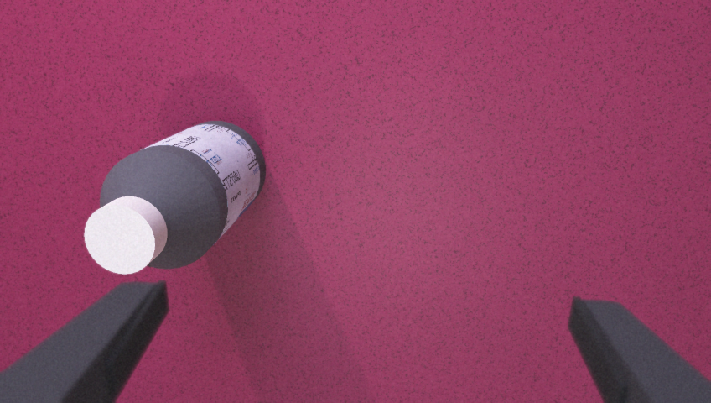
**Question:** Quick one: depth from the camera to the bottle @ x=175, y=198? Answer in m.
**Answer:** Somewhere near 0.269 metres.

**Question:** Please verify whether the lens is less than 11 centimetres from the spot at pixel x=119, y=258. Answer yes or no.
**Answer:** No

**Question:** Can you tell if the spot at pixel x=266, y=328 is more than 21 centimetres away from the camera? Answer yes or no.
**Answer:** Yes

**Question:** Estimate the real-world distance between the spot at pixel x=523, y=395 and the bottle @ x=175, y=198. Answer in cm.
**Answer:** 26.4 centimetres

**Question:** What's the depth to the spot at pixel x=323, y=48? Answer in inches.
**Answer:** 13.9 inches, roughly.

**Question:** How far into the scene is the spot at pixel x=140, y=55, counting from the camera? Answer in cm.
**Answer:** Around 36.3 centimetres.

